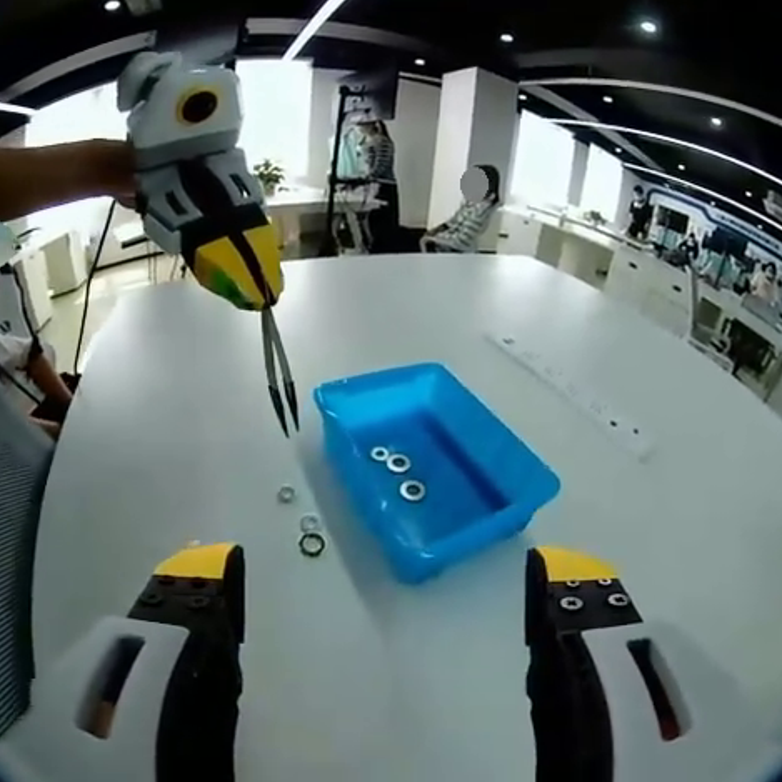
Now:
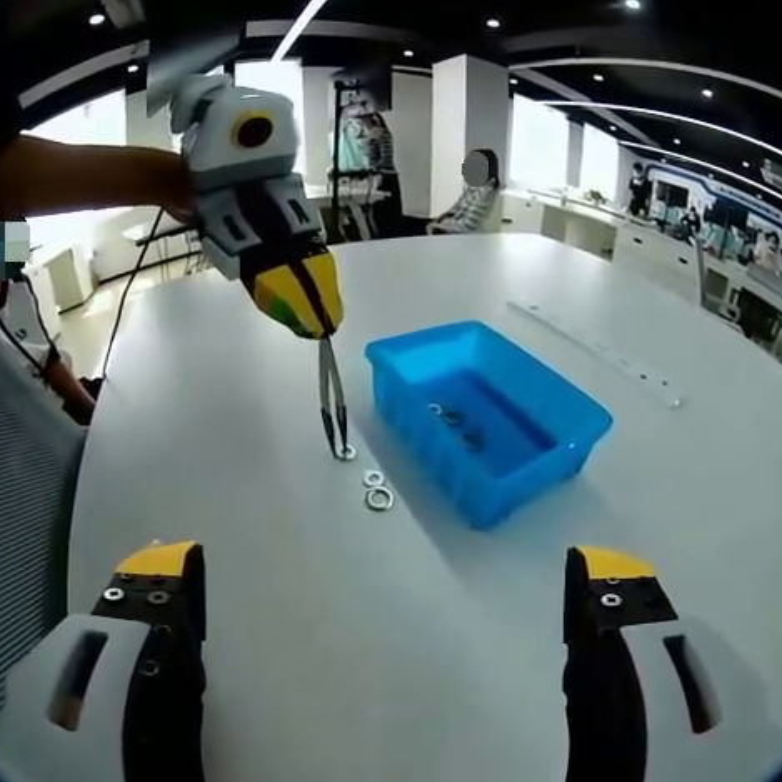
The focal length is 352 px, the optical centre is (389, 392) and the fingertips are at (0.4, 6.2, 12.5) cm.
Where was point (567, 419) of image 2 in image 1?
[516, 478]
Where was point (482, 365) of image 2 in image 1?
[439, 408]
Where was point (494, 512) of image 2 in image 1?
[423, 573]
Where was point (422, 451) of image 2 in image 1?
[361, 500]
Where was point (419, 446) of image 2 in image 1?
[358, 494]
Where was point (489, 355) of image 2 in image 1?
[446, 400]
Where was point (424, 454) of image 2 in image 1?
[362, 503]
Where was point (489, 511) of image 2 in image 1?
[414, 572]
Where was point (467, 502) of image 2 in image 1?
[396, 560]
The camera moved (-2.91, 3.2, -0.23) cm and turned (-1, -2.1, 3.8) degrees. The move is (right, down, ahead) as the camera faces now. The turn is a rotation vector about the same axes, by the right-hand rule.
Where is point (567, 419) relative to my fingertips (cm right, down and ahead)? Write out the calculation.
Match in image 1: (516, 478)
Lens distortion: significant, but it mostly cancels in the depth
With the camera's turn undone = (516, 478) rotated by (1, 2.1, -3.8) degrees = (536, 464)
Shift in y = 464 − 419 = 45 px
Pixels from centre = 464 − 392 = 72 px
Depth = (focal length × move down − pixels from centre × move ahead) ÷ shift = (352 × 3.2 − 72 × (-0.23)) ÷ 45 = (1126.4 − (-16.56)) ÷ 45 = 1142.96 ÷ 45 = 25.4 cm
Right of the camera ≈ 14.2 cm
Down from the camera ≈ 2.2 cm
Offset = (right, down, depth) − fingertips = (14.2, 2.2, 25.4) − (0.4, 6.2, 12.5) = (13.8, -4.0, 12.9) cm
Would closing now pinch that exact spot? no
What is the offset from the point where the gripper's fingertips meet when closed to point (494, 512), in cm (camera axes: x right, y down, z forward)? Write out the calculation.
Match in image 1: (423, 573)
Lens distortion: too large to triangulate
Estimated depth ≈ 19.0 cm
Right of the camera ≈ 6.1 cm
Down from the camera ≈ 7.0 cm
Offset = (right, down, depth) − fingertips = (6.1, 7.0, 19.0) − (0.4, 6.2, 12.5) = (5.7, 0.8, 6.5) cm
Would closing now pinch that exact spot? no
